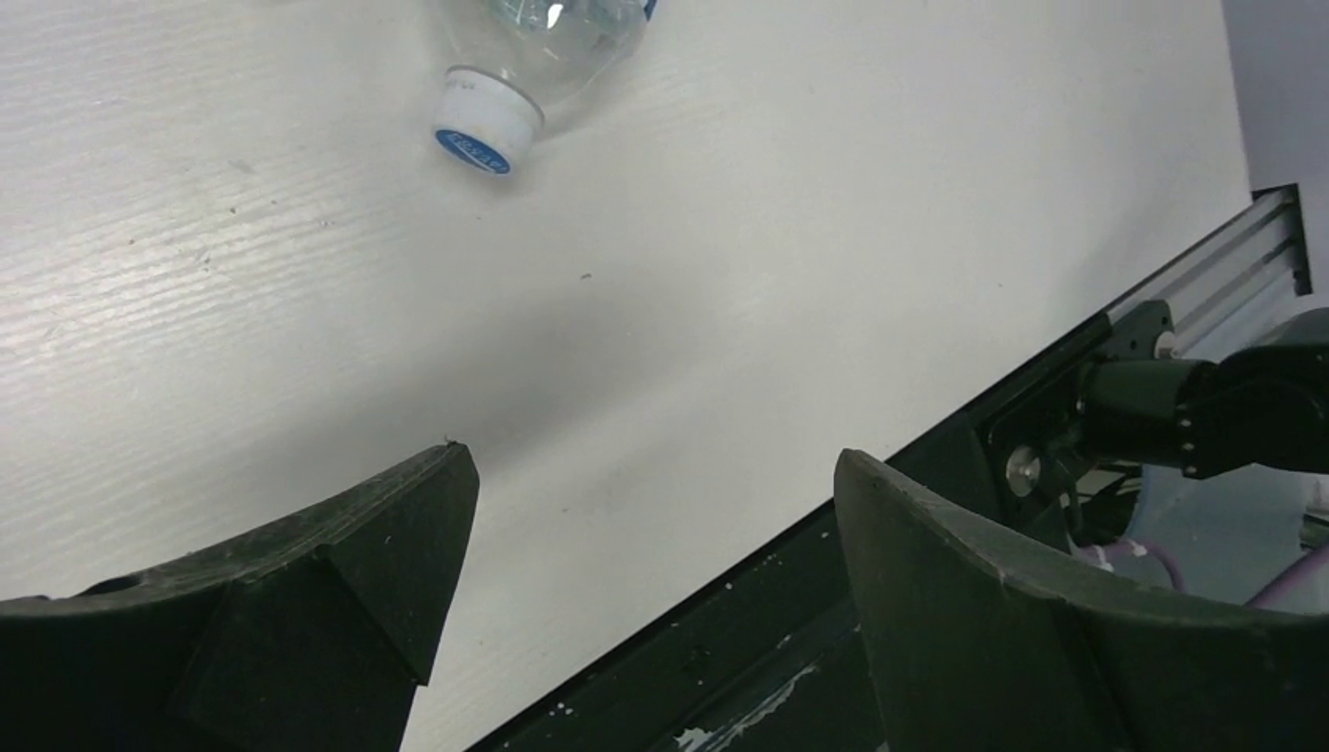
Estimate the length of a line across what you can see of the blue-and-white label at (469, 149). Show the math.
Real size ≈ 2.4 cm
Edges: (435, 133), (510, 170)
Apparent size = √((510 − 435)² + (170 − 133)²) = 84 px
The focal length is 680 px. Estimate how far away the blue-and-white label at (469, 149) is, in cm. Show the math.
Distance = focal length × real size / apparent size = 680 × 2.4 / 84 = 19.4 cm
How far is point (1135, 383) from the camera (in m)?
0.394
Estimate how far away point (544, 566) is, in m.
0.267
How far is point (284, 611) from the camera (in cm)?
7.9
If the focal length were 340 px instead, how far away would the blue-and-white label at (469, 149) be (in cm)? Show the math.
Distance = focal length × real size / apparent size = 340 × 2.4 / 84 = 9.7 cm
